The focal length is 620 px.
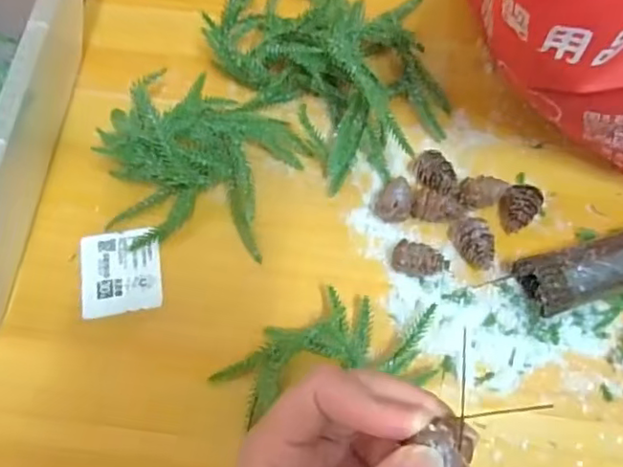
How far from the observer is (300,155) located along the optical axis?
0.447m

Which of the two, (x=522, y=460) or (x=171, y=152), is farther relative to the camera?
(x=171, y=152)

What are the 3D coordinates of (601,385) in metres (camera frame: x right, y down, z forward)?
(0.176, 0.092, 0.367)

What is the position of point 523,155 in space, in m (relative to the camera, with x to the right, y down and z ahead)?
(0.158, -0.058, 0.452)

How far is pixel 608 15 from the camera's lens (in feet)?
0.950

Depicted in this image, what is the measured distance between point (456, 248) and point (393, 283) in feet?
0.173

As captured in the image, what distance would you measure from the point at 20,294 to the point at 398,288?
0.778 ft

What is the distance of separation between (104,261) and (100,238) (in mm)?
17

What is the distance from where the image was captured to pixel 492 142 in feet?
1.502

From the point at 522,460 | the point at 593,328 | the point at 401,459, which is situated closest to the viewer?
the point at 401,459

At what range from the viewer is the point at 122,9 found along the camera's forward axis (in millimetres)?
534

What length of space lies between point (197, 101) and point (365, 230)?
0.489ft

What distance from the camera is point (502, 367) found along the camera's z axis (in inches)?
14.47

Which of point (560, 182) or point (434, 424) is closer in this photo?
point (434, 424)

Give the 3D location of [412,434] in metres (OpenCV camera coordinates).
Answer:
(0.033, 0.065, 0.199)

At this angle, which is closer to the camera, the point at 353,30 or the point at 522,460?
the point at 522,460

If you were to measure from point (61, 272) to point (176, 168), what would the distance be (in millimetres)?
98

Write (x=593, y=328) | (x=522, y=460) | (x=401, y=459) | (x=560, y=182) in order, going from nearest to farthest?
(x=401, y=459), (x=522, y=460), (x=593, y=328), (x=560, y=182)

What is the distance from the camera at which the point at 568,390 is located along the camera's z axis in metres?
0.364

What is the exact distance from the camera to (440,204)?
1.334 ft

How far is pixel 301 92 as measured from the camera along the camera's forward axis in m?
0.477

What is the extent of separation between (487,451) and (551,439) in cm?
3.9

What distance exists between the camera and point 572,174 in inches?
17.54
